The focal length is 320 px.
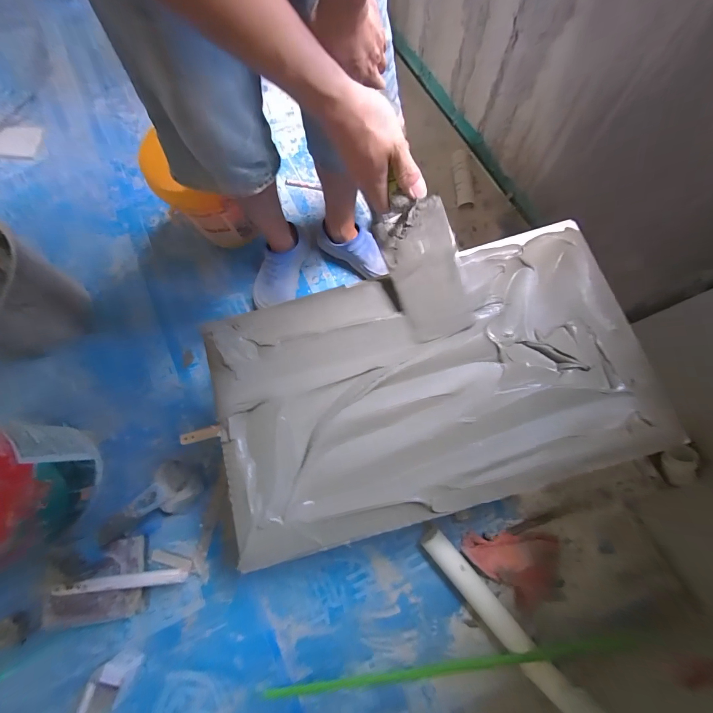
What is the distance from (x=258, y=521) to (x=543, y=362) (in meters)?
0.439

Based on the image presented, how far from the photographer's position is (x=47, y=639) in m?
0.730

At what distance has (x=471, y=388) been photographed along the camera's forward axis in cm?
44.2

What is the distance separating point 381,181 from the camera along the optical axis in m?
0.355

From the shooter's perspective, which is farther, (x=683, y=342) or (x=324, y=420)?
(x=683, y=342)

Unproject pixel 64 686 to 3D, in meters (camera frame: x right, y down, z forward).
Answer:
(-0.631, 0.712, 0.696)

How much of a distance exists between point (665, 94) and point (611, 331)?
39.0cm

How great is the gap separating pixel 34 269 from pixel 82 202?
385 mm

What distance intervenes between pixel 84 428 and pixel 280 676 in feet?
2.425

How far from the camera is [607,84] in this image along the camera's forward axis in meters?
0.552

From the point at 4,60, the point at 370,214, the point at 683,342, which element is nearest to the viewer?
the point at 683,342

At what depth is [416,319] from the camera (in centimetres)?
45.9

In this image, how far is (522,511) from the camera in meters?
0.741

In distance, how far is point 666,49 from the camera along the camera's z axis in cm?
46.7

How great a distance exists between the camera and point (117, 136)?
1.038 metres

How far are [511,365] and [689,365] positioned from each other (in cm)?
53.7

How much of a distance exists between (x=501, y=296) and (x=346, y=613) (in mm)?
728

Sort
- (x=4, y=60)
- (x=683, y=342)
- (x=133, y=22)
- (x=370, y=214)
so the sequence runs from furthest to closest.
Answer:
(x=4, y=60), (x=370, y=214), (x=683, y=342), (x=133, y=22)

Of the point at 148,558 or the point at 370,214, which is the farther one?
the point at 370,214

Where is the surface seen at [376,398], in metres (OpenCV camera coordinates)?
(0.027, 0.058, 0.444)

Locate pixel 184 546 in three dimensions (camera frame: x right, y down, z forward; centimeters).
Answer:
(-40.1, 44.3, 75.2)

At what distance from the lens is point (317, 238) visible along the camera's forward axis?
0.912 meters

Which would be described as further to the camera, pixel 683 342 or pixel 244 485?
pixel 683 342
